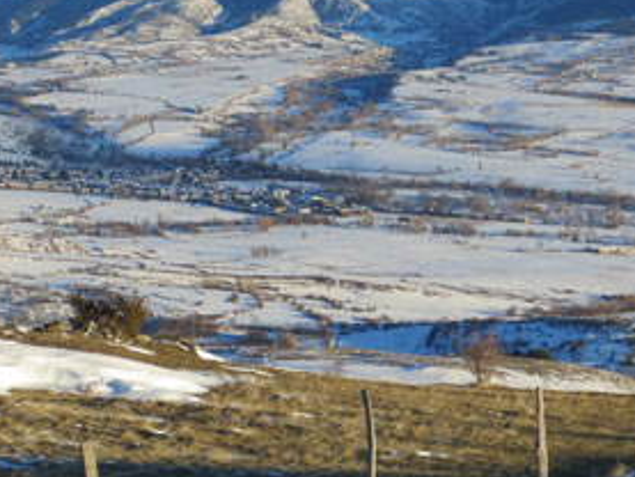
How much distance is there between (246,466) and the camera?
2067 centimetres

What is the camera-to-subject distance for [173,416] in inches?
980

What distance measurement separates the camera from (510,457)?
24832 millimetres

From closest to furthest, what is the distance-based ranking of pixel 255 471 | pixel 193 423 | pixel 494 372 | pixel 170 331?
1. pixel 255 471
2. pixel 193 423
3. pixel 494 372
4. pixel 170 331

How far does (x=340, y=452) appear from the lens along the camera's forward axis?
911 inches

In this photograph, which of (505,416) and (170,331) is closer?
(505,416)

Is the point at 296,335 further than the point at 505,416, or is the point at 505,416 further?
the point at 296,335

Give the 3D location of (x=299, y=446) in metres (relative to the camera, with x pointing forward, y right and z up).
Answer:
(23.40, -0.35, -3.87)

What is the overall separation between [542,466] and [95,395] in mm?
11682

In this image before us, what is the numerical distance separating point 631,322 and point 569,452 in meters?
53.0

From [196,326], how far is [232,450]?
177 feet

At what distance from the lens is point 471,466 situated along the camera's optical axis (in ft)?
75.8

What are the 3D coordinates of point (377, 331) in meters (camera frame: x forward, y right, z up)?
(79.49, 3.75, -5.90)

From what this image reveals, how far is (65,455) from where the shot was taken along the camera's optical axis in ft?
64.7

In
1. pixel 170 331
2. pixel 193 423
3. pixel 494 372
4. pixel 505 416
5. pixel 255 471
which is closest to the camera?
pixel 255 471

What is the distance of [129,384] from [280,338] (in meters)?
44.1

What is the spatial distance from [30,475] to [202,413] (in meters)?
7.92

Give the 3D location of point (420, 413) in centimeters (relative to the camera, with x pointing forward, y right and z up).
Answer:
(3020, 246, -421)

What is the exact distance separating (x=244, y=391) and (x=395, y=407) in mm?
3835

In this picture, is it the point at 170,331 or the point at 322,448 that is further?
the point at 170,331

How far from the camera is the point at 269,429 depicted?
24922mm

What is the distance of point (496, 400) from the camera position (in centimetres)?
3609

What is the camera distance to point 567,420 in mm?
32422
